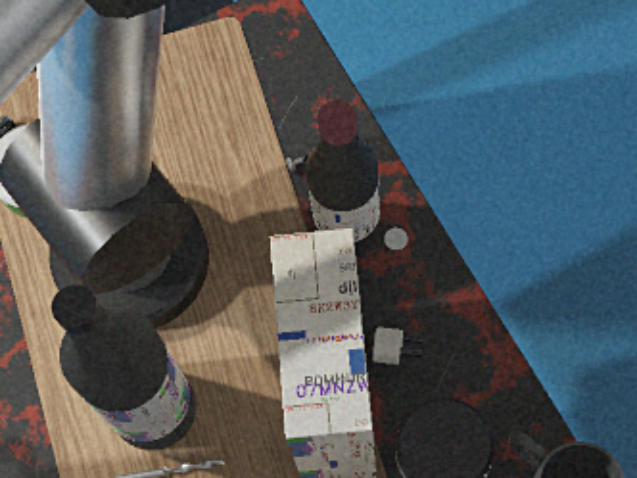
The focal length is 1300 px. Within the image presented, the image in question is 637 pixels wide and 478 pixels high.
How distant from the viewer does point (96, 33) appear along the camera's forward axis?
822mm

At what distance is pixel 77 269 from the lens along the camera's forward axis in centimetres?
101.5

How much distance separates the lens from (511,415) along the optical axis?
1.138m

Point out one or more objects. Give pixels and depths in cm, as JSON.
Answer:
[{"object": "charger", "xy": [392, 346], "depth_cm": 113.4}, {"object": "box", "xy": [323, 358], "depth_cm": 93.7}, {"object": "can", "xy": [444, 448], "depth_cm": 109.6}]

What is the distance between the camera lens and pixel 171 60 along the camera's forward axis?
4.192ft

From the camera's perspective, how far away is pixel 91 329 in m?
0.885

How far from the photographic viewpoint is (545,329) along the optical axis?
201.0cm

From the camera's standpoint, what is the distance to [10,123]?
1.246 m

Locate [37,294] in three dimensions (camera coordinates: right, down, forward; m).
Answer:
(-0.256, 0.051, 1.201)

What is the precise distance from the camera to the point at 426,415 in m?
1.107

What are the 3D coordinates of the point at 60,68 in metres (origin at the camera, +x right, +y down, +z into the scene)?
(-0.167, -0.110, 0.862)
